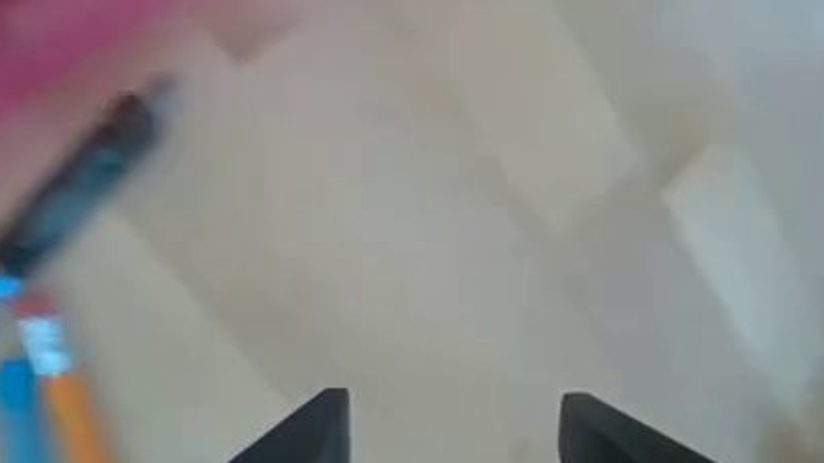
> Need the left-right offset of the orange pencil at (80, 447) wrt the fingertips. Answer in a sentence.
The lateral move that lines the hand up with the orange pencil at (80, 447) is 3.5 inches left.
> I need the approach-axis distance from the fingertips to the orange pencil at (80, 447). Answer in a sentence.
Depth-wise, along the approach, the orange pencil at (80, 447) lies in front of the fingers by 1.8 inches.
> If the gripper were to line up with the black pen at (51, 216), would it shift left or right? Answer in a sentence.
Relative to my fingers, the black pen at (51, 216) is on my left.
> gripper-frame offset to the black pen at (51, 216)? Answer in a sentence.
Measured from the fingertips in the end effector's frame, the black pen at (51, 216) lies 3.6 inches left, 0.9 inches up and 2.3 inches forward.
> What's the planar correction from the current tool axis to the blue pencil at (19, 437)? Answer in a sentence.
Lining up the fingers on the blue pencil at (19, 437) means moving them 4.0 inches left and 1.1 inches down.
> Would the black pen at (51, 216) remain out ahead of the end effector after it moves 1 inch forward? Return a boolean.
True
